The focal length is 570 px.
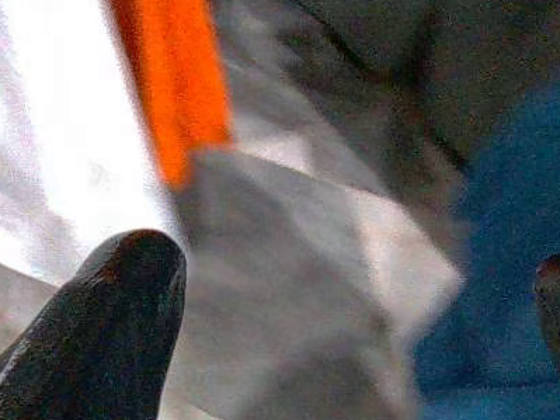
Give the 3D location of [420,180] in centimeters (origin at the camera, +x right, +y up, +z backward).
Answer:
(25.0, 5.2, -99.2)

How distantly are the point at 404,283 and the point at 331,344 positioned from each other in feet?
0.520

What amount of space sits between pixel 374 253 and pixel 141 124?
1.496 feet

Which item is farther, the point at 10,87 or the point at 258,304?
the point at 258,304

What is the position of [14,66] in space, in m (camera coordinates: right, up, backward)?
(-0.248, 0.133, -0.553)

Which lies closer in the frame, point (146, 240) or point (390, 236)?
point (146, 240)

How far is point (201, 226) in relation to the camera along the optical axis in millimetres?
899

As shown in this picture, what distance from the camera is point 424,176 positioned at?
100.0 cm

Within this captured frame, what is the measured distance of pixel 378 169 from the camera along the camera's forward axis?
99.6cm

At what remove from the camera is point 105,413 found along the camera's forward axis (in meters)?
0.068

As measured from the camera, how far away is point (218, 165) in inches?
38.00

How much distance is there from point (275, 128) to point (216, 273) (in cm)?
30.4

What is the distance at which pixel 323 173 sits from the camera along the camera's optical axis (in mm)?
977

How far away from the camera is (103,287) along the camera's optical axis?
0.076 m

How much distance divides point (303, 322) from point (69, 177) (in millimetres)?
386

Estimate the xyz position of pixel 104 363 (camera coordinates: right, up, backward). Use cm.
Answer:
(-2.1, -1.8, -6.7)

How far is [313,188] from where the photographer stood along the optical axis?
0.958 metres

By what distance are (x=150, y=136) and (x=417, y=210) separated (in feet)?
1.679

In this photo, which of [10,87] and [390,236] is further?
[390,236]

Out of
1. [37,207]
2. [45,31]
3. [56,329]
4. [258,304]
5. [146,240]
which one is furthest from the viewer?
[258,304]

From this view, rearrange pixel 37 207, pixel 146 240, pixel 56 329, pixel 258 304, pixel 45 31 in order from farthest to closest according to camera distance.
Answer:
1. pixel 258 304
2. pixel 37 207
3. pixel 45 31
4. pixel 146 240
5. pixel 56 329

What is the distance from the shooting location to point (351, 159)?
1001mm
